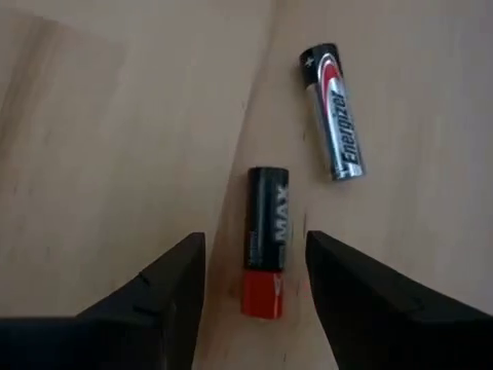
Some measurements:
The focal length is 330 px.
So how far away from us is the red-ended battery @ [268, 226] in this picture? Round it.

Somewhere near 0.11 metres.

